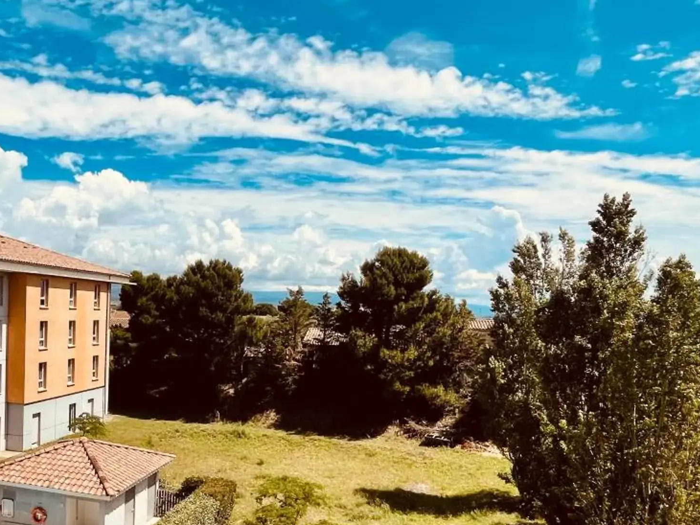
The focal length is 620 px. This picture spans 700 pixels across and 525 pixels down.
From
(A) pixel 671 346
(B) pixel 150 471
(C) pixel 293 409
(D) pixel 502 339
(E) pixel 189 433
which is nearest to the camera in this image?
(A) pixel 671 346

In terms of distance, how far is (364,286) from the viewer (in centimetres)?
4645

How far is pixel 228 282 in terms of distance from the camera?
4765 centimetres

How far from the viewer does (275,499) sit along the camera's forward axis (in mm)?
26913

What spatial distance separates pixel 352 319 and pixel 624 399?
30905 millimetres

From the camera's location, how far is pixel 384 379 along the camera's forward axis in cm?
4451

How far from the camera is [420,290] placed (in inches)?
1837

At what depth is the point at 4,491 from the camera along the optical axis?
19.6 metres

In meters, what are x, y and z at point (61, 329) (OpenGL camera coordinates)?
(-17.70, -4.11, -35.17)

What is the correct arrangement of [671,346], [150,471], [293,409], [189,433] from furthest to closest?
[293,409], [189,433], [150,471], [671,346]

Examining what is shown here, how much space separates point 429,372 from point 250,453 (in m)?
15.5

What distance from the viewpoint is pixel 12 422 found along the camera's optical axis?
3112cm

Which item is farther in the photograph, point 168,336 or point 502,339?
point 168,336

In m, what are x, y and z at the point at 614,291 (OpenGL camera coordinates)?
(8.57, -1.23, -23.04)

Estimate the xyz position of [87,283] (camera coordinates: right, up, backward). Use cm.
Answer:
(-1748, -145, -3875)

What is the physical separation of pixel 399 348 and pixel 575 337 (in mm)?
22685

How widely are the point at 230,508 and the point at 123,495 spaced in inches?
212

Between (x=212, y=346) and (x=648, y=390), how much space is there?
117 feet

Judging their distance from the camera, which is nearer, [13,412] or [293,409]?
[13,412]

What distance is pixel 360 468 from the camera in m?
35.8

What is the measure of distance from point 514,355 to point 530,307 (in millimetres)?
1916

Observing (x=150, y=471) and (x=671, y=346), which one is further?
(x=150, y=471)

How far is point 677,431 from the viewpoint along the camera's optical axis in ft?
53.4
